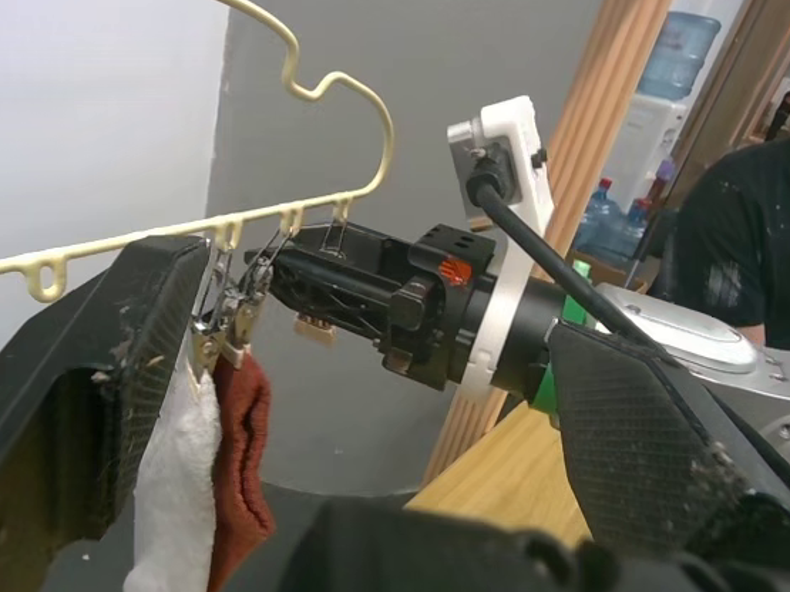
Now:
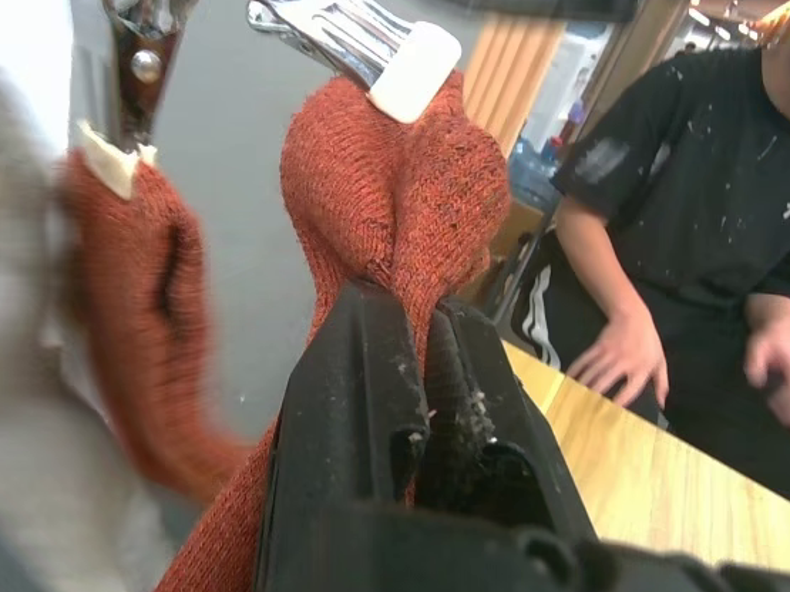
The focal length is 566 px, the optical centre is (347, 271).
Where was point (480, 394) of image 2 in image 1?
on the gripper
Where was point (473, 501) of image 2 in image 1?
on the gripper
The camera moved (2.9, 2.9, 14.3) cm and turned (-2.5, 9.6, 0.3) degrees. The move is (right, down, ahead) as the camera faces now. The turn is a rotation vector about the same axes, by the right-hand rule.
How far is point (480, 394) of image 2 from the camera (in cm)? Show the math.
Same point in image 1: it moves with the camera, so can't triangulate
Estimated depth ≈ 6.8 cm
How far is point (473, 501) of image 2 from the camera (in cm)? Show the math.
Same point in image 1: it moves with the camera, so can't triangulate
Estimated depth ≈ 6.5 cm
